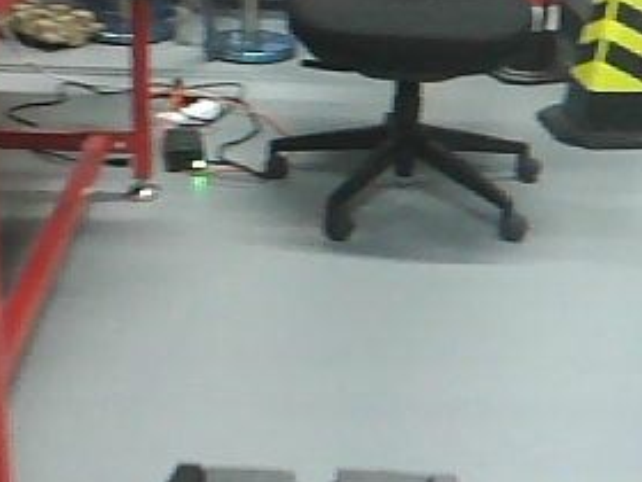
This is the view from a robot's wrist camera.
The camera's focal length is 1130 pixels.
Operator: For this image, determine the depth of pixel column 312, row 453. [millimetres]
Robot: 1652 mm.
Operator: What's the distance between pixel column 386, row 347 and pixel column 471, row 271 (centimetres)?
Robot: 37.7 cm.
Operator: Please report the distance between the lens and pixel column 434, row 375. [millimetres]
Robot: 1877 mm.
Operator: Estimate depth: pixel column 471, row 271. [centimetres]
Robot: 225.6 cm.
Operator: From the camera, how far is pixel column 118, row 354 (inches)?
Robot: 74.2 in.
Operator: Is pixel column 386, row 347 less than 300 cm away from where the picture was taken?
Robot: Yes.
